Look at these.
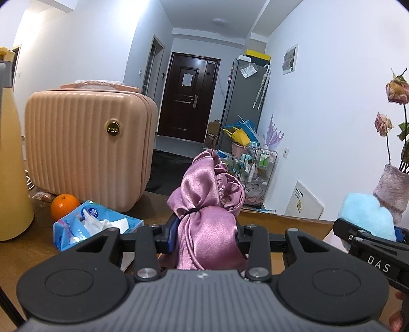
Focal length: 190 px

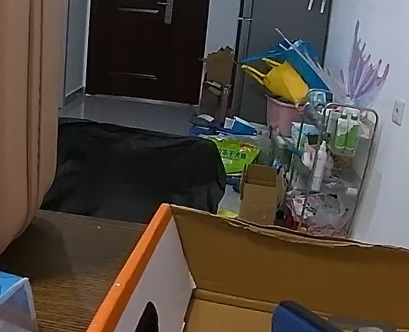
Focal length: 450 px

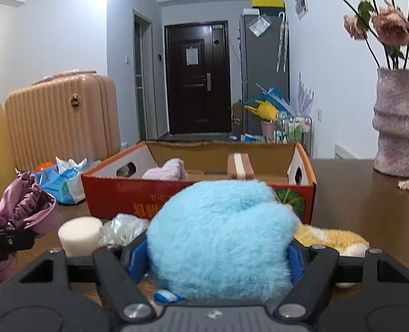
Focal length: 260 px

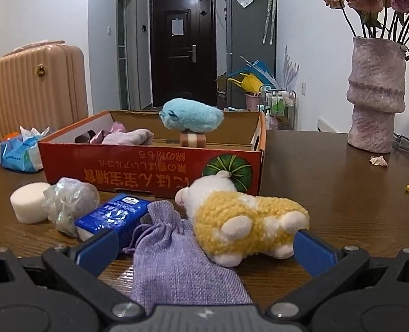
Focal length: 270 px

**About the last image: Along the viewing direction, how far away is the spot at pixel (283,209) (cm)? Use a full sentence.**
From the lens, the spot at pixel (283,209) is about 22 cm away.

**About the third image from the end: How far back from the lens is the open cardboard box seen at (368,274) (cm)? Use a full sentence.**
The camera sees the open cardboard box seen at (368,274) at a depth of 30 cm.

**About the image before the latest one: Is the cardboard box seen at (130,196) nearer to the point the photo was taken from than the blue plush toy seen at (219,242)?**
no

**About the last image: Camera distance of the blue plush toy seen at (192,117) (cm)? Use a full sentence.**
The blue plush toy seen at (192,117) sits 35 cm from the camera.

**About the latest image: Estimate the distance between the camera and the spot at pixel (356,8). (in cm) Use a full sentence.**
Seen from the camera, the spot at pixel (356,8) lies at a depth of 33 cm.

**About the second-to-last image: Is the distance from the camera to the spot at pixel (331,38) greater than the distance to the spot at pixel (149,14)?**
no

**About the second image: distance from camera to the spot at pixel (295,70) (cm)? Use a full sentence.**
Looking through the camera, the spot at pixel (295,70) is about 245 cm away.

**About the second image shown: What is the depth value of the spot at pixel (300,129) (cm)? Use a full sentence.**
Relative to the camera, the spot at pixel (300,129) sits at a depth of 221 cm.

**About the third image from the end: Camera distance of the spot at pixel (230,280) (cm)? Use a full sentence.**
Relative to the camera, the spot at pixel (230,280) sits at a depth of 32 cm.

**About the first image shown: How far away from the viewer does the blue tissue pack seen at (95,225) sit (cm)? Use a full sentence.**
The blue tissue pack seen at (95,225) appears at a camera distance of 23 cm.

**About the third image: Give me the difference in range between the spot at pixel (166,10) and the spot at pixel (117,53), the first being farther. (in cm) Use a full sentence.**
The extra depth of the spot at pixel (166,10) over the spot at pixel (117,53) is 146 cm.

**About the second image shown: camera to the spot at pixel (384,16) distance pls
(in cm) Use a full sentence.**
The photo places the spot at pixel (384,16) at a depth of 183 cm.

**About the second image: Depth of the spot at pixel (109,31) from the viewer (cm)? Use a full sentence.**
The camera's distance to the spot at pixel (109,31) comes out to 438 cm.

